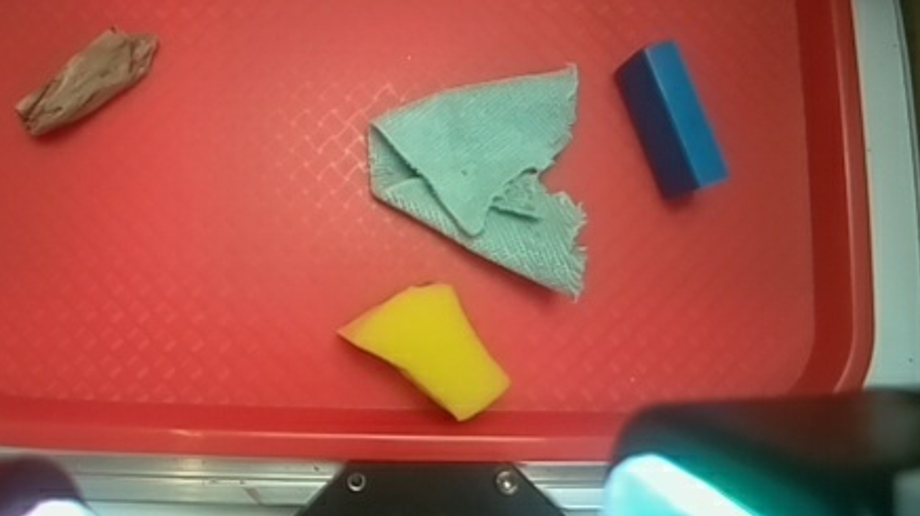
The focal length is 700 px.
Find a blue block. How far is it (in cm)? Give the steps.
Pixel: (670, 118)
Edges: (641, 51), (698, 189)
Apparent span = √((698 - 641)² + (189 - 51)²) = 149 px
Physical span ≈ 6.0 cm
Depth = focal length × physical span / apparent span = 700 × 6.0 / 149 = 28.2 cm
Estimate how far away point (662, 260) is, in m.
0.29
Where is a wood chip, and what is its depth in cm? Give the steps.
Pixel: (85, 78)
Edges: (27, 131), (149, 34)
Apparent span = √((149 - 27)² + (131 - 34)²) = 156 px
Physical span ≈ 6.4 cm
Depth = focal length × physical span / apparent span = 700 × 6.4 / 156 = 28.7 cm
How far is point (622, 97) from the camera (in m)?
0.29
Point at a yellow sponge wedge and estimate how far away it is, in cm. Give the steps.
Pixel: (428, 348)
Edges: (388, 300), (463, 420)
Apparent span = √((463 - 388)² + (420 - 300)²) = 142 px
Physical span ≈ 5.2 cm
Depth = focal length × physical span / apparent span = 700 × 5.2 / 142 = 25.6 cm
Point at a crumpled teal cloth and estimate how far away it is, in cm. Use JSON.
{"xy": [489, 161], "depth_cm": 27.9}
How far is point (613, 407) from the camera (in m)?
0.28
